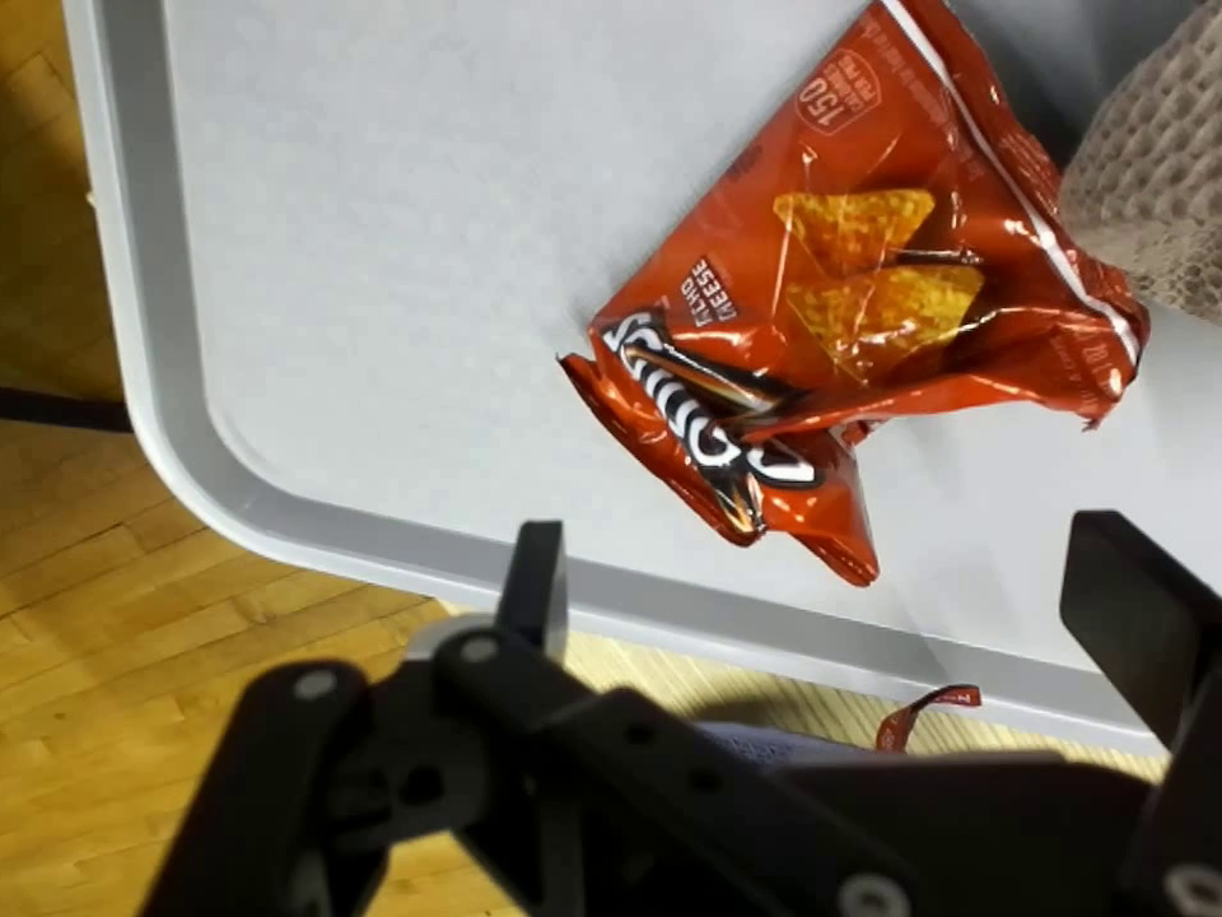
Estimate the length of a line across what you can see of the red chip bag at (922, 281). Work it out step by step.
Physical size ≈ 12.1 cm
Opposite edges: (707, 521), (1041, 150)
Size in pixels = √((1041 - 707)² + (521 - 150)²) = 499 px
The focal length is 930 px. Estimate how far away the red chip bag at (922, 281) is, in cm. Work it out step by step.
Depth = focal length · physical size / size in pixels = 930 · 12.1 / 499 = 22.6 cm
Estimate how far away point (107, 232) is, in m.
0.286
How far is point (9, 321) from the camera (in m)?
1.214
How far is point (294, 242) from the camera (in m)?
0.294
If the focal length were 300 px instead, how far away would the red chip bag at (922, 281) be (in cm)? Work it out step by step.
Depth = focal length · physical size / size in pixels = 300 · 12.1 / 499 = 7.3 cm
